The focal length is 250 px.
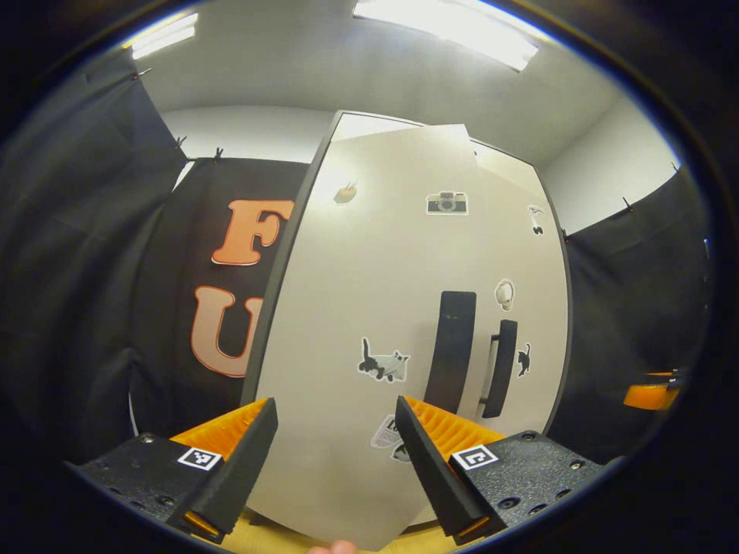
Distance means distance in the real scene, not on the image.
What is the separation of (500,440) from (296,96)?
230.2 centimetres

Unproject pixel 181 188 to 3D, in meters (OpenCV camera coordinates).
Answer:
(-0.697, -0.388, 0.672)

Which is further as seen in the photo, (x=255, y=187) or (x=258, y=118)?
(x=258, y=118)

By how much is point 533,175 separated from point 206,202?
1.021m

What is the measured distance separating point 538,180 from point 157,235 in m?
1.162

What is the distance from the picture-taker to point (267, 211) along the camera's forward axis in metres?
0.773

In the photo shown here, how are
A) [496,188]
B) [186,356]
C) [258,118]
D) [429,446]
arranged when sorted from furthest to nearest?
[258,118]
[186,356]
[496,188]
[429,446]

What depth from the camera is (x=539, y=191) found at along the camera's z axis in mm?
447

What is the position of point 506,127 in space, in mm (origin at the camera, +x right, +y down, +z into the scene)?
(1141, -1330, 1376)

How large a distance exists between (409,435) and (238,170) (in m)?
1.014

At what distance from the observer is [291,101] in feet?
4.867

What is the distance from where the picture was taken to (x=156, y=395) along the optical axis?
46.6 centimetres

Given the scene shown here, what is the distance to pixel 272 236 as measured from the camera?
76.5cm

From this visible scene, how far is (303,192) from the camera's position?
0.354m

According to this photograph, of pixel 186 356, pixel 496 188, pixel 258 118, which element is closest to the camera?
pixel 496 188

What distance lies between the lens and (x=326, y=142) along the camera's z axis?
0.395 meters

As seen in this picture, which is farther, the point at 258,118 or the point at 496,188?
the point at 258,118

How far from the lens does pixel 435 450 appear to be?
8.0 cm

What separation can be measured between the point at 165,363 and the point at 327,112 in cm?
212.0

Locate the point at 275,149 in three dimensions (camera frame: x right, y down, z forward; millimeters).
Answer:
(-599, -972, 1347)

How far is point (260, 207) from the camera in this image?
0.766m

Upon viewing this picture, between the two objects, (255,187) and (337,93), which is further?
(337,93)

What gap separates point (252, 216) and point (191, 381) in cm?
66.9
